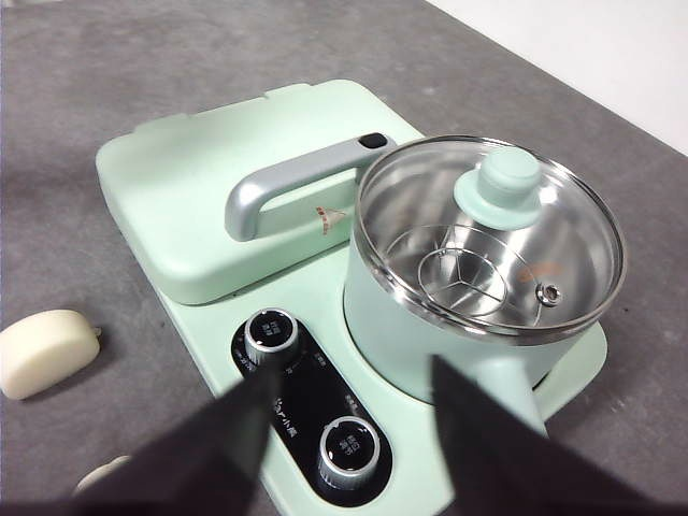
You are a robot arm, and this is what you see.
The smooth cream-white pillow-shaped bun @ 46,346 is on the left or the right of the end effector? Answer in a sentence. For the smooth cream-white pillow-shaped bun @ 46,346, it's left.
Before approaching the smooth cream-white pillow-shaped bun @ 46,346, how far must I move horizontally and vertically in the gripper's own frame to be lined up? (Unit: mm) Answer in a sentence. To center the smooth cream-white pillow-shaped bun @ 46,346 on the tool axis, the gripper moves 199 mm left and 97 mm down.
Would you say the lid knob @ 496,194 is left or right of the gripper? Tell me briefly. Going by the photo, right.
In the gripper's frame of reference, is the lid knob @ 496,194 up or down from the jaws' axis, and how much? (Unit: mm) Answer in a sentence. Offset is 11 mm up.
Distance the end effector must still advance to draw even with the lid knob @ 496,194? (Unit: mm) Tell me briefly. Around 143 mm forward.
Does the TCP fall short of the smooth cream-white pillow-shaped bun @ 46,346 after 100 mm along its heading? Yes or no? yes
